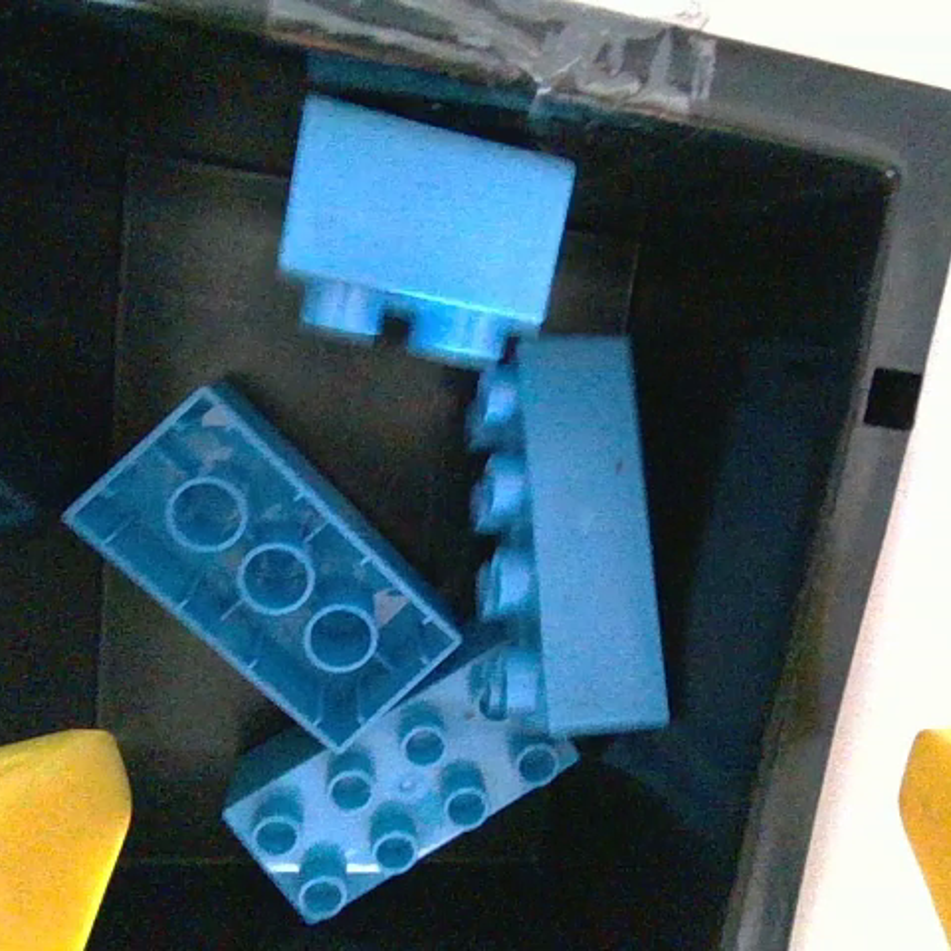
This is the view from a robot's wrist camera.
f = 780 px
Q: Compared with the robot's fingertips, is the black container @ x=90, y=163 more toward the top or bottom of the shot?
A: top
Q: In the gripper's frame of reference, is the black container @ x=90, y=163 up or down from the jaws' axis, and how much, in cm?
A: 6.3 up
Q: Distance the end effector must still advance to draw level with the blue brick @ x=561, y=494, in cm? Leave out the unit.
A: 4.6
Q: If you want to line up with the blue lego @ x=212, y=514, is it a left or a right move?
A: left
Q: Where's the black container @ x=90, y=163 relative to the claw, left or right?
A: left
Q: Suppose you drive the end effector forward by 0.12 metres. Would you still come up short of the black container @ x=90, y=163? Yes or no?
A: no
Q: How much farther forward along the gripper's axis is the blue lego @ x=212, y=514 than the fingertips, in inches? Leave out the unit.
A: 2.0
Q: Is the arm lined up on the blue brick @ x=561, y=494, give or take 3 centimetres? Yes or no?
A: yes
